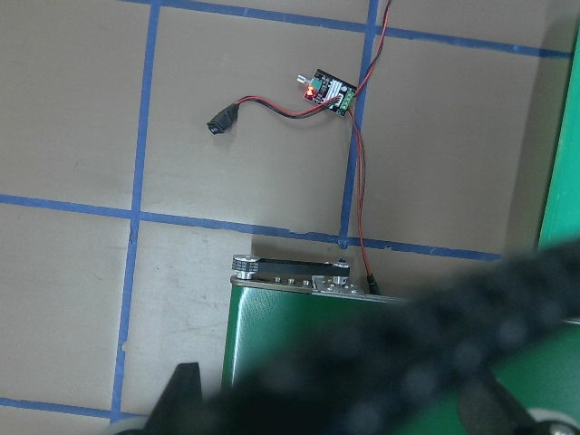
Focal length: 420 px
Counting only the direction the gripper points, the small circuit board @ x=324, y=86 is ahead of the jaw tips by 323 mm.
